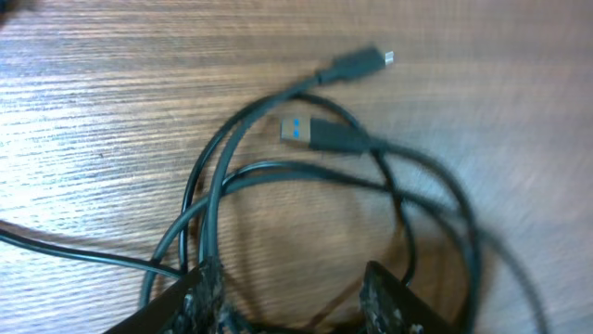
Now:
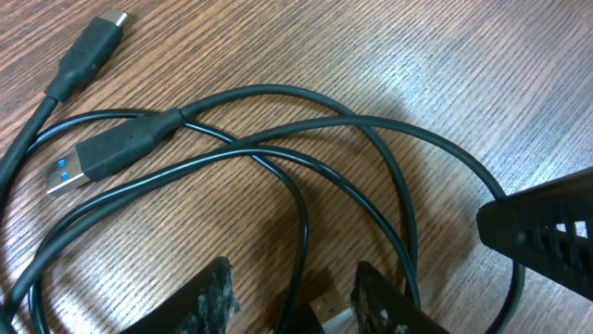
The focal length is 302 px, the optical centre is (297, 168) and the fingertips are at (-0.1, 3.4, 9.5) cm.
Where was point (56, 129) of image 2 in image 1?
[304, 97]
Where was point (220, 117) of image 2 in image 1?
[397, 163]
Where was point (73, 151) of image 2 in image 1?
[307, 120]
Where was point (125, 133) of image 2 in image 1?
[348, 134]
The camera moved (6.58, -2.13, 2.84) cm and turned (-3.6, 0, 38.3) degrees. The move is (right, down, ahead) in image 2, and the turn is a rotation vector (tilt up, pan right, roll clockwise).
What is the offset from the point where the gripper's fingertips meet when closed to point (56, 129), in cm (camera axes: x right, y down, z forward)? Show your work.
Match in image 1: (304, 97)
Lens distortion: small
Without the rotation = (304, 97) rotated by (3.6, 0, -38.3) degrees = (252, 89)
Parallax in x = 252 - 56 = 196 px
Pixels from centre = 252 - 297 = -45 px
Depth = (focal length × move right - pixels from centre × move ahead) / parallax = (302 × 6.58 - (-45) × 2.84) / 196 = (1987.16 - (-127.8)) / 196 = 2114.96 / 196 = 10.8 cm
Right of the camera = (x - centre x) × depth / focal length = (56 - 297) × 10.8 / 302 = -8.6 cm
Down from the camera = (y - centre y) × depth / focal length = (129 - 168) × 10.8 / 302 = -1.4 cm
From the fingertips = (right, down, depth) - fingertips = (-8.6, -1.4, 10.8) - (-0.1, 3.4, 9.5) = (-8.5, -4.8, 1.3) cm
Would the fingertips close on that exact spot? no
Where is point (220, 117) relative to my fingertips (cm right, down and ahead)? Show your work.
Match in image 1: (397, 163)
Lens distortion: small
Without the rotation = (397, 163) rotated by (3.6, 0, -38.3) degrees = (367, 84)
Parallax in x = 367 - 220 = 147 px
Pixels from centre = 367 - 297 = 70 px
Depth = (focal length × move right - pixels from centre × move ahead) / parallax = (302 × 6.58 - 70 × 2.84) / 147 = (1987.16 - 198.8) / 147 = 1788.36 / 147 = 12.2 cm
Right of the camera = (x - centre x) × depth / focal length = (220 - 297) × 12.2 / 302 = -3.1 cm
Down from the camera = (y - centre y) × depth / focal length = (117 - 168) × 12.2 / 302 = -2.1 cm
From the fingertips = (right, down, depth) - fingertips = (-3.1, -2.1, 12.2) - (-0.1, 3.4, 9.5) = (-3.0, -5.5, 2.7) cm
Would the fingertips close on that exact spot? no
